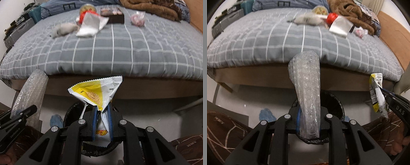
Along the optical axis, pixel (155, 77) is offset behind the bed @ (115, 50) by 37 millimetres.
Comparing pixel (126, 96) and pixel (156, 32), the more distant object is pixel (126, 96).
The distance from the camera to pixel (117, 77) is 124 millimetres.
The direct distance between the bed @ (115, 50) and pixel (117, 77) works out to 108 millimetres.
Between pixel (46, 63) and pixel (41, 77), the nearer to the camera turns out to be pixel (41, 77).
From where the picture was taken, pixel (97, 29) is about 225 millimetres away.
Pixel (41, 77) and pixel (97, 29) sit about 204 millimetres from each other.
